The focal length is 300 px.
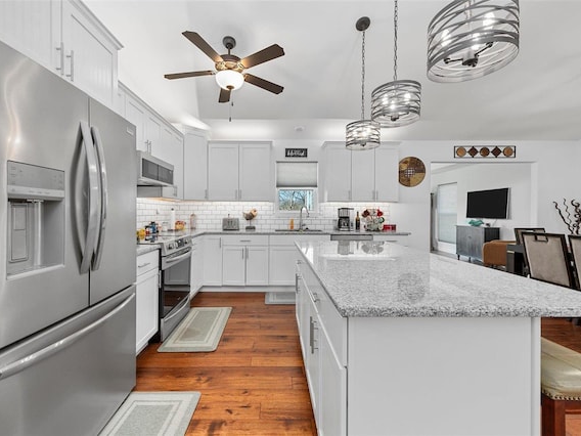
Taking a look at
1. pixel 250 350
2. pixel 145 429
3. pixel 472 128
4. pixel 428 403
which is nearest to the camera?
pixel 428 403

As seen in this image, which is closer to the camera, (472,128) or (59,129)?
(59,129)

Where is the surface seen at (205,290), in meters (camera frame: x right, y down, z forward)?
(-1.36, 1.14, 4.61)

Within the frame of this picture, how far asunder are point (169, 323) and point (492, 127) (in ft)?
19.1

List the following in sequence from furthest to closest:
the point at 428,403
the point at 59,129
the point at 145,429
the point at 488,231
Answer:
1. the point at 488,231
2. the point at 145,429
3. the point at 59,129
4. the point at 428,403

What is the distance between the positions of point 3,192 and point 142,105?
249cm

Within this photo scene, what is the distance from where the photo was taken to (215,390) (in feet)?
6.84

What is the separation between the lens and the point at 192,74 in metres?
2.85

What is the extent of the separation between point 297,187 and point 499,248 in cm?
422

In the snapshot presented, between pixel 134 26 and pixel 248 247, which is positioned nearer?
pixel 134 26

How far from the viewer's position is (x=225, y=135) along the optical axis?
5200 millimetres

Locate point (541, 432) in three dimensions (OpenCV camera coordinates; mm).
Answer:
(924, 792, 1136)

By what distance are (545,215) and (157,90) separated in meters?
7.02

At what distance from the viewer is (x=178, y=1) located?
3.04 metres

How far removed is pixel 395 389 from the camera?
1041 mm

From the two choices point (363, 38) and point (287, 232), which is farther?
point (287, 232)

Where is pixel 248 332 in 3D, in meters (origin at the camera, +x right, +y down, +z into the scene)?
(-0.45, 1.20, 3.09)

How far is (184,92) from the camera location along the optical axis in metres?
4.12

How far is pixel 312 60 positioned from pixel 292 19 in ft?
2.01

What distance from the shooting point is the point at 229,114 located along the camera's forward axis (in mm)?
4526

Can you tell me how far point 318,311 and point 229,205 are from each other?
3918 millimetres

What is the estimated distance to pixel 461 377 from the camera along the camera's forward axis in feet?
3.44

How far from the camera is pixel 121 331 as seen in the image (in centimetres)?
178
